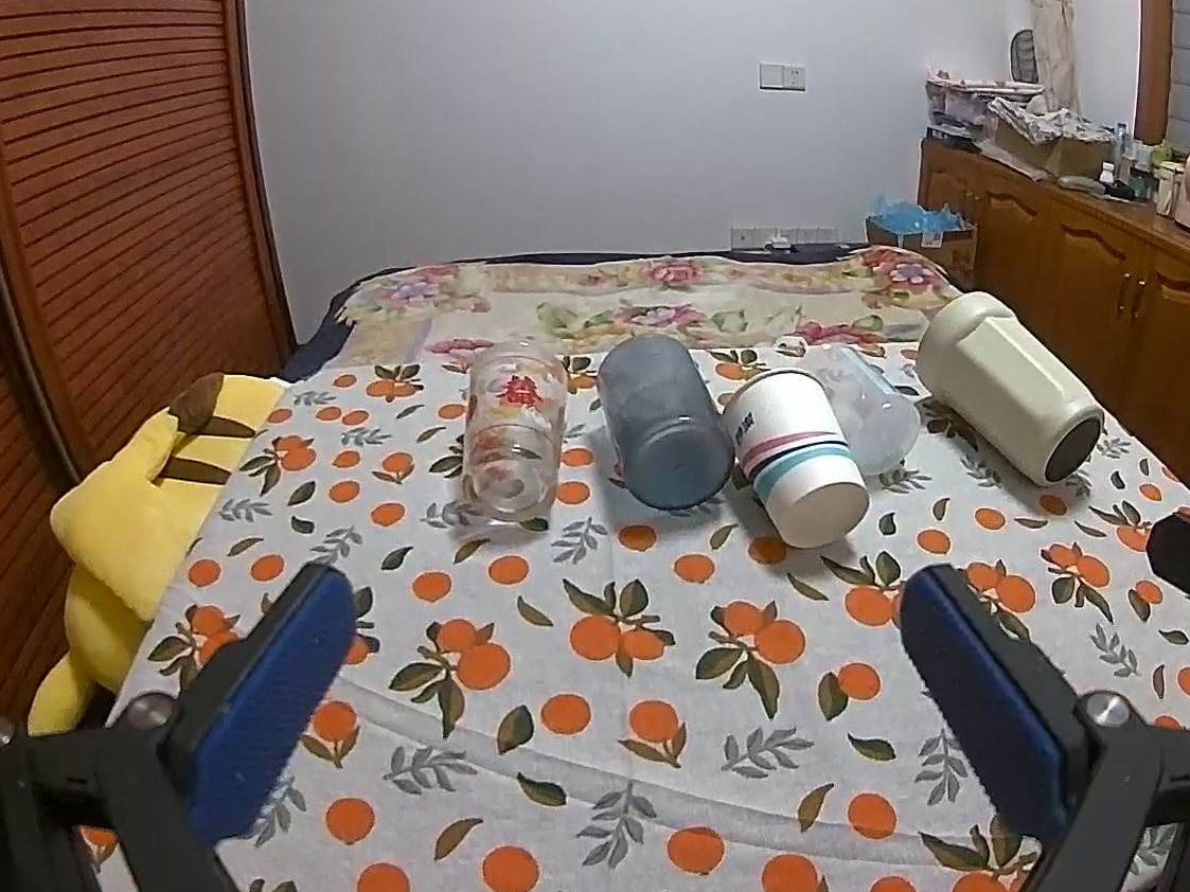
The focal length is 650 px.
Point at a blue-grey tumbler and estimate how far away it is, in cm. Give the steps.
Location: (664, 434)
Edges: (613, 444), (714, 401)
Size in pixels = sqrt((714 - 613)^2 + (444 - 401)^2) = 110 px
Real size: about 6.4 cm
Distance from the camera = focal length * real size / size in pixels = 650 * 6.4 / 110 = 37.8 cm
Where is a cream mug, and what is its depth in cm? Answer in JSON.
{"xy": [1009, 387], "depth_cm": 37.7}
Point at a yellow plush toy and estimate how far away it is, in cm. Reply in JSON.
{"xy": [140, 517], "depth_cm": 43.6}
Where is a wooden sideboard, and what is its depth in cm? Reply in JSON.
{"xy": [1115, 273], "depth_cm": 134.2}
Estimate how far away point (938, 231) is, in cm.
194.7
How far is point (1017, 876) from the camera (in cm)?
16.3
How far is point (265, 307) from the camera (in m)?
1.202
